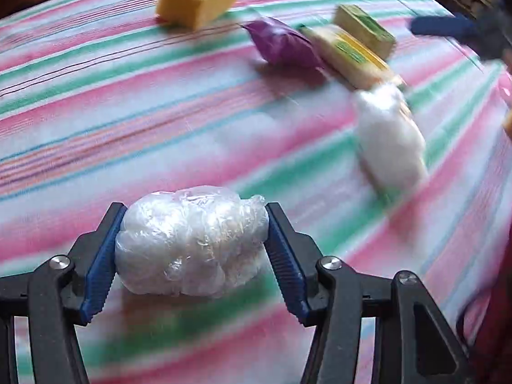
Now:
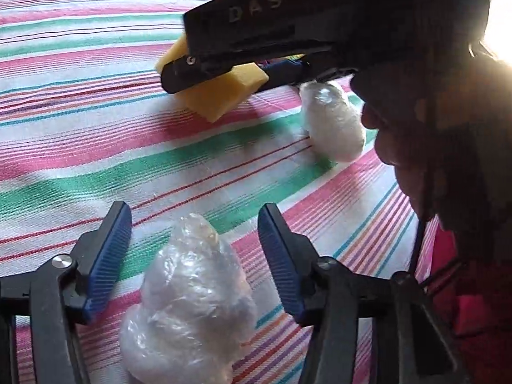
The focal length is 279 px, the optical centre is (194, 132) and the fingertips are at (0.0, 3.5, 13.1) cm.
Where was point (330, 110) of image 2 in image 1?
[387, 130]
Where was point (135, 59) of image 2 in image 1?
[169, 86]
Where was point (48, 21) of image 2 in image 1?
[75, 50]
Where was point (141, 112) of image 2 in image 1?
[172, 160]
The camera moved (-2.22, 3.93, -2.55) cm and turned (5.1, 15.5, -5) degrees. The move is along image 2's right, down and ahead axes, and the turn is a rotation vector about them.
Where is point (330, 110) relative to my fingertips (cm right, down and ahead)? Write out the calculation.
Same point in image 1: (387, 130)
Lens distortion: too large to triangulate
Estimated depth ≈ 18.2 cm
Right of the camera ≈ 9.7 cm
Down from the camera ≈ -1.6 cm
Offset = (right, down, depth) − fingertips = (9.7, -1.6, 18.2) − (0.0, 3.5, 13.1) = (9.7, -5.1, 5.1) cm
Would closing now pinch that exact spot? no
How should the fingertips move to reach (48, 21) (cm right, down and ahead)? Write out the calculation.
Same point in image 1: (75, 50)
Lens distortion: too large to triangulate
Estimated depth ≈ 22.8 cm
Right of the camera ≈ -14.1 cm
Down from the camera ≈ -10.7 cm
Offset = (right, down, depth) − fingertips = (-14.1, -10.7, 22.8) − (0.0, 3.5, 13.1) = (-14.1, -14.2, 9.7) cm
Would closing now pinch that exact spot? no
